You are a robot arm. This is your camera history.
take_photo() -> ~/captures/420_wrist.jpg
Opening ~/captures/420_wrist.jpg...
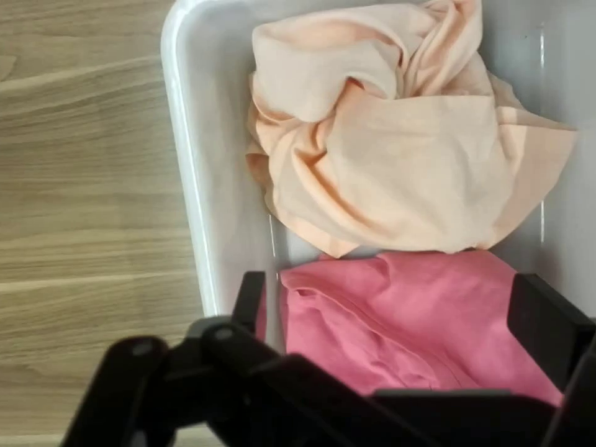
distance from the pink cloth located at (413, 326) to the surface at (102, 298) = 10.6in
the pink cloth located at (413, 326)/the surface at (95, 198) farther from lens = the surface at (95, 198)
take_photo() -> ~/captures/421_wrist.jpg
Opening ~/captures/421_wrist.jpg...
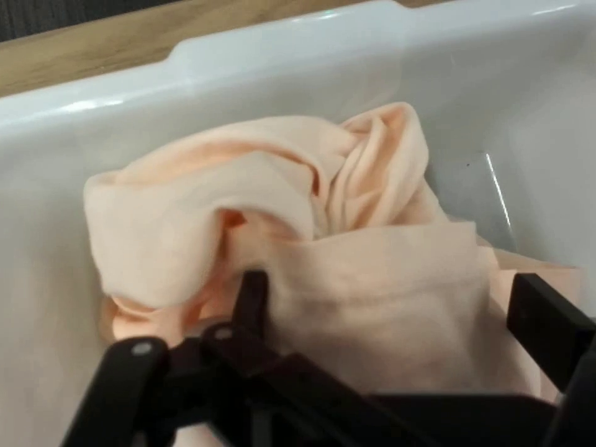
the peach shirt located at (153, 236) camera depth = 5.6in
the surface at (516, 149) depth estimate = 8.9in
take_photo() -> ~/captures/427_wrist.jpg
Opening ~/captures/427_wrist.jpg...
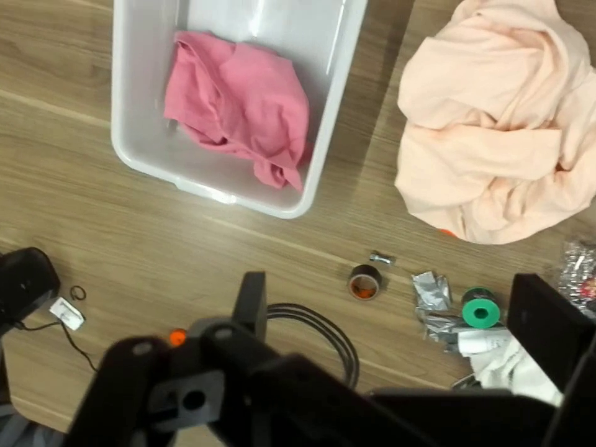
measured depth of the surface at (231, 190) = 22.5in
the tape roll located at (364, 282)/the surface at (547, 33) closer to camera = the surface at (547, 33)
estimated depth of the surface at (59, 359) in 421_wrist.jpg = 7.1in
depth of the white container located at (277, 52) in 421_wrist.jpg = 5.5in
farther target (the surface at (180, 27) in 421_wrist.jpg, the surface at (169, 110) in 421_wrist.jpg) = the surface at (180, 27) in 421_wrist.jpg
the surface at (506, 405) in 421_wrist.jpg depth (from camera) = 3.6in
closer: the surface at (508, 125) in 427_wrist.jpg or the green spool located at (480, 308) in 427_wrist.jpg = the surface at (508, 125) in 427_wrist.jpg
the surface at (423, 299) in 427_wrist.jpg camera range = 26.4in
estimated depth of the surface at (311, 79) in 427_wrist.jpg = 22.7in
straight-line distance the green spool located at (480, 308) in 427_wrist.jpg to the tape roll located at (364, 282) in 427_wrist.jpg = 6.5in
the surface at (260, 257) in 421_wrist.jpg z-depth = 5.7in
